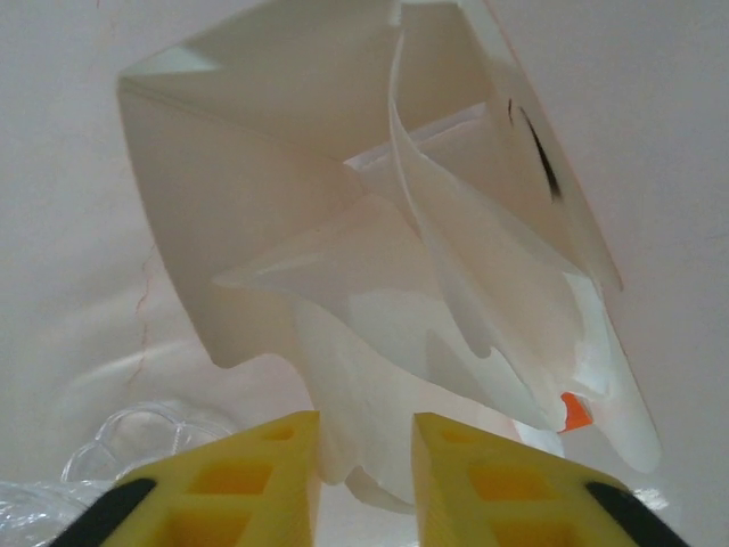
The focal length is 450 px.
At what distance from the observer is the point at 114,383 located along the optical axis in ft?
0.70

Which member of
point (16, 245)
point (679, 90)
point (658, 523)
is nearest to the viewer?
point (658, 523)

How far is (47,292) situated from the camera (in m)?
0.21

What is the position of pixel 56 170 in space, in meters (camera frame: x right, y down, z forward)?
(-0.145, -0.049, 0.209)

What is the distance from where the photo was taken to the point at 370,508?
19.7 centimetres

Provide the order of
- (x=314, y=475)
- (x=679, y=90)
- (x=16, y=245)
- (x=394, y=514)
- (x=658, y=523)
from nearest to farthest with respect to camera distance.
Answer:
(x=658, y=523), (x=314, y=475), (x=679, y=90), (x=394, y=514), (x=16, y=245)

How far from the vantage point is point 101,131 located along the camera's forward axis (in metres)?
0.20

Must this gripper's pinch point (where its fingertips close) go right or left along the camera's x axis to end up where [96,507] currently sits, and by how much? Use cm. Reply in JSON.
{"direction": "left", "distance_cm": 3.6}

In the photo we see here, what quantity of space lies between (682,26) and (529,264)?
0.505ft

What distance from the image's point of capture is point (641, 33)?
6.58 inches

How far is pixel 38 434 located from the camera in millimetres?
221

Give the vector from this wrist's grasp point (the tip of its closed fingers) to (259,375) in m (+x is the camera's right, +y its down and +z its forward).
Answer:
(-0.048, 0.012, 0.107)

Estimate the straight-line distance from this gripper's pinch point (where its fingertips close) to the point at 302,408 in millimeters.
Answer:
112

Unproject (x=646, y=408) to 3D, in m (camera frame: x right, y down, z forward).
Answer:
(0.112, 0.053, 0.175)

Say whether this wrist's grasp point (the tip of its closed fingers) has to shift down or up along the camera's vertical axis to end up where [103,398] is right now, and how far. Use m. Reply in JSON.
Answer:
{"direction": "down", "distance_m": 0.026}

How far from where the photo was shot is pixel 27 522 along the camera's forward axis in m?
0.23

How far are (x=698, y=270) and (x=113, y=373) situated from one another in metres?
0.26

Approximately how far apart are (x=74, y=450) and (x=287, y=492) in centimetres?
21.3

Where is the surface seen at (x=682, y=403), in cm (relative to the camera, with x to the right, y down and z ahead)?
(12.6, 5.1, 17.4)

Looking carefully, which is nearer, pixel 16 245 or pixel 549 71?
pixel 549 71

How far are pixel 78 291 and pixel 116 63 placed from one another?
107 mm

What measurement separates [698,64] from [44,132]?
0.28m

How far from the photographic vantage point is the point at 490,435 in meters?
0.08

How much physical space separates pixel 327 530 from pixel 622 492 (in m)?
0.17

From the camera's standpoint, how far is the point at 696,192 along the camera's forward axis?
16.8 cm

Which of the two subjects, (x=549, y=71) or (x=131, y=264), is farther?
(x=131, y=264)

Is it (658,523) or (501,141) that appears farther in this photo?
(501,141)
